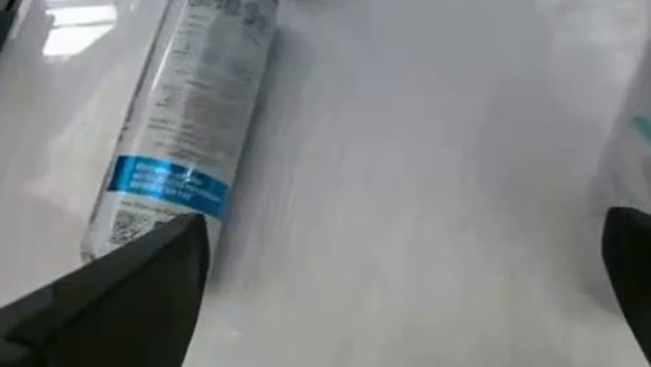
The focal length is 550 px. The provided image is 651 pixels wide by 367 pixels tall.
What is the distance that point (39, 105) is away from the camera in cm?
34.6

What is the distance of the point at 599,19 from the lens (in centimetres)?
25.9

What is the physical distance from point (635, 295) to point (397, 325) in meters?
0.156

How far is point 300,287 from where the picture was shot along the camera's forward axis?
261 millimetres

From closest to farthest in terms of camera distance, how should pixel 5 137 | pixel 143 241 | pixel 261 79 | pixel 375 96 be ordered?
1. pixel 143 241
2. pixel 375 96
3. pixel 261 79
4. pixel 5 137

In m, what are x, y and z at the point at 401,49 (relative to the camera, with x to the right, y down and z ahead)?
(0.040, -0.071, 0.286)

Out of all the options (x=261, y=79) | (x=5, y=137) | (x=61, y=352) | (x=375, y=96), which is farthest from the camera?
(x=5, y=137)

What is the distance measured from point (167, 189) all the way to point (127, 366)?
16.2cm

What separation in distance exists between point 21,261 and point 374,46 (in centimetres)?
22.7

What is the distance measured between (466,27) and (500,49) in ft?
0.073

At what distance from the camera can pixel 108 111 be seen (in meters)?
0.329

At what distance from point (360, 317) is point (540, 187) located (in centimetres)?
10.0

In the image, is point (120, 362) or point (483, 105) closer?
point (120, 362)

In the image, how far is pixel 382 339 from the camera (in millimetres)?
243

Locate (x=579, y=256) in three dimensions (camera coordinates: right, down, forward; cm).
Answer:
(10.8, 3.1, 23.0)

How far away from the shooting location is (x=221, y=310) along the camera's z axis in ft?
0.883

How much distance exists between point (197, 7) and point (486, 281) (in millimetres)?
183

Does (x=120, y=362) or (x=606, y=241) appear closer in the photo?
(x=120, y=362)

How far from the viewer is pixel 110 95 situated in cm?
33.3

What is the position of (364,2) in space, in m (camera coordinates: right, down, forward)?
(0.022, -0.102, 0.302)

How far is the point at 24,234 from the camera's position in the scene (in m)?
0.317

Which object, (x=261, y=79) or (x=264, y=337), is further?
(x=261, y=79)

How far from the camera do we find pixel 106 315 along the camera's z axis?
74mm
